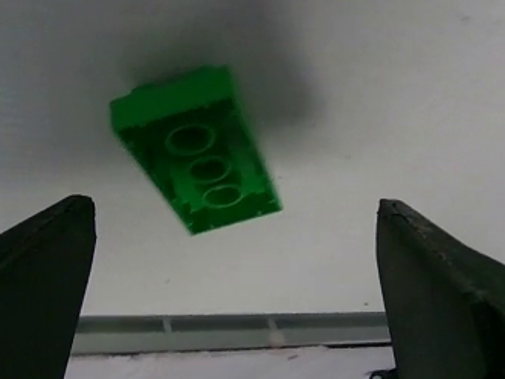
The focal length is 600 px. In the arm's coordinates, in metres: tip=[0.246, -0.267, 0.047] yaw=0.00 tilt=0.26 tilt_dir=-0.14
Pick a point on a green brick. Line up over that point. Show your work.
Green brick: pixel (197, 150)
Spot straight below the gripper: (214, 145)
Error right in the picture ≈ -0.005 m
Error up in the picture ≈ 0.000 m
Picture right, in the arm's axes = (cos(yaw), sin(yaw)) = (cos(0.00), sin(0.00)) = (1.000, 0.000)
Picture up, in the arm's axes = (-sin(yaw), cos(yaw)) = (0.000, 1.000)
Move = error right * picture right + error up * picture up = -0.005 * (1.000, 0.000) + 0.000 * (0.000, 1.000) = (-0.005, 0.000) m
Target = tip + move = (0.246, -0.267) + (-0.005, 0.000) = (0.241, -0.267) m
Distance to move = sqrt((-0.005)^2 + 0.000^2) = 0.005 m
Lined up before the move (within 0.02 m)? 0.005 < 0.02, so yes
